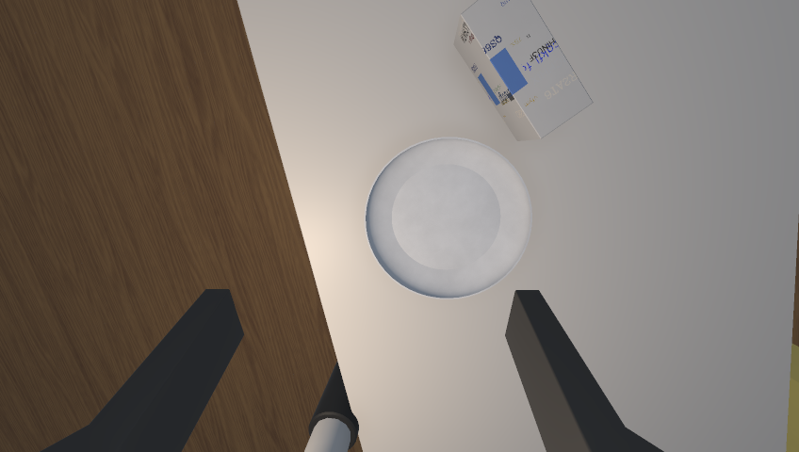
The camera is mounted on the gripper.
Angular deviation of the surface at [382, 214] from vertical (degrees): 65°
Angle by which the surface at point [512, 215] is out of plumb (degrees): 64°
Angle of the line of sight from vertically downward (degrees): 14°
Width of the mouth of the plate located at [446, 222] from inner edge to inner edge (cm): 23.3 cm
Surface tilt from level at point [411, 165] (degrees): 25°
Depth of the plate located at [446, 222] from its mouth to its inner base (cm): 2.8 cm
